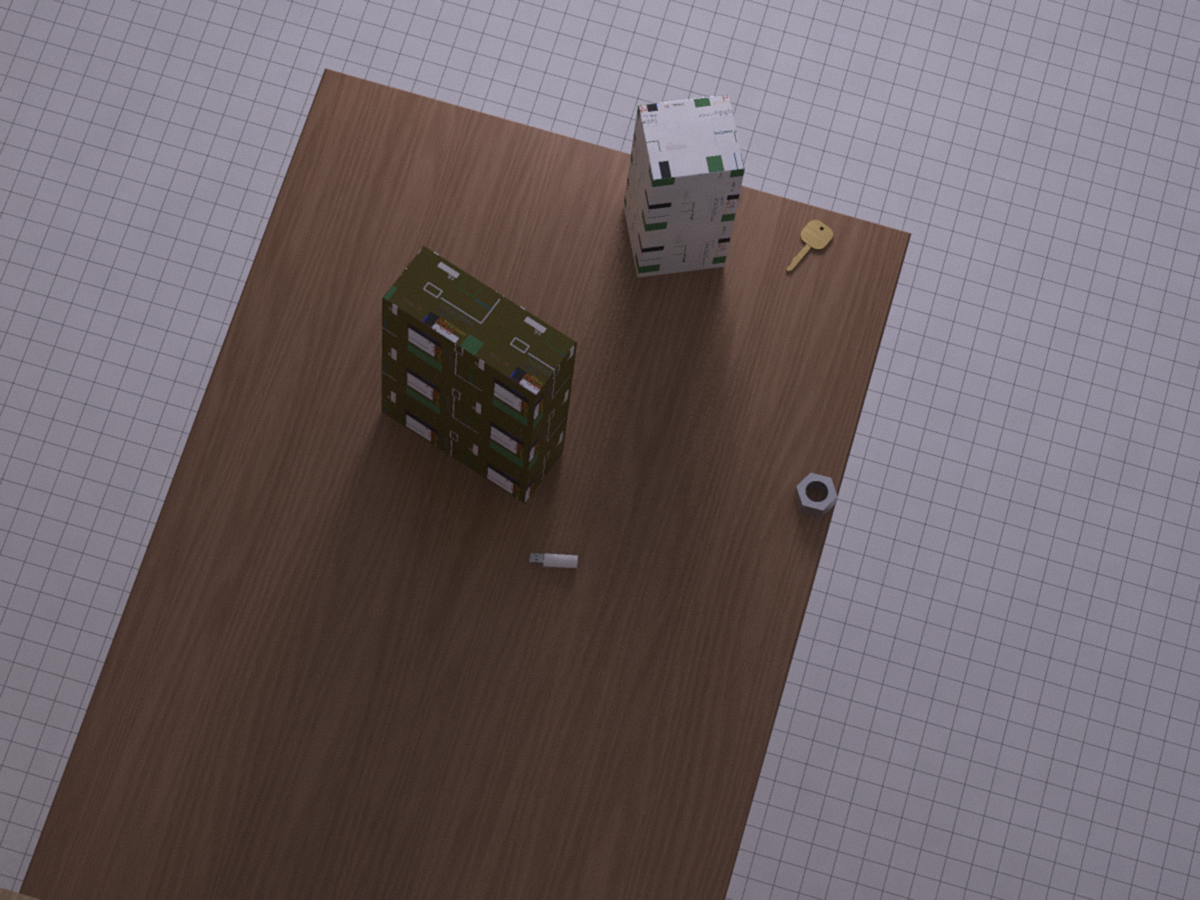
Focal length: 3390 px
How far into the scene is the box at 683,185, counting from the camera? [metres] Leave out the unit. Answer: 2.90
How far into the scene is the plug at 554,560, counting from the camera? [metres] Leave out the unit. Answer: 2.92
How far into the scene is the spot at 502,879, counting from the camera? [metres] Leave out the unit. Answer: 2.81
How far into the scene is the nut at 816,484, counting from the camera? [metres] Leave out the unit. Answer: 2.97
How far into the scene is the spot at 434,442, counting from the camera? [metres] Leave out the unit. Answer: 2.96
